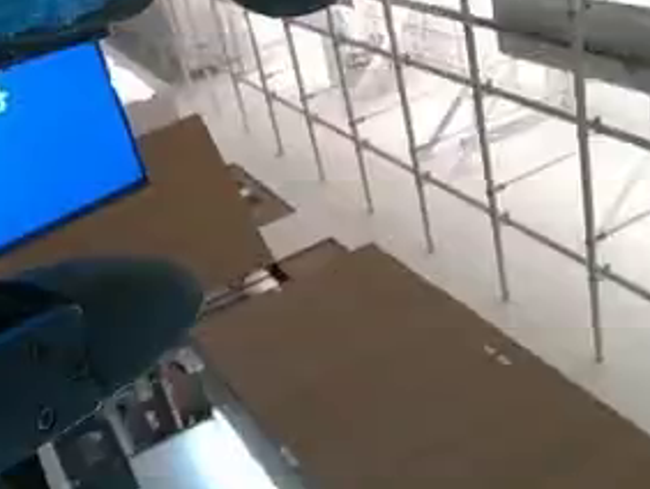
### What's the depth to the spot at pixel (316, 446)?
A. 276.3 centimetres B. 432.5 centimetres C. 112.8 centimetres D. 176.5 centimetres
A

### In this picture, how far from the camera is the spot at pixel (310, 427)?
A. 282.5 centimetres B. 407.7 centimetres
A

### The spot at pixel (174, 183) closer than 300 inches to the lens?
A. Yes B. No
A

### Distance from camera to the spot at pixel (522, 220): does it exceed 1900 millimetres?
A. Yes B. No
A

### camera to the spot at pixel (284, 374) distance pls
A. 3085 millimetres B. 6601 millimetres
A

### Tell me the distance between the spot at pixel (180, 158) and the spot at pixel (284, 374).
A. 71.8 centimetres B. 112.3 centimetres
B

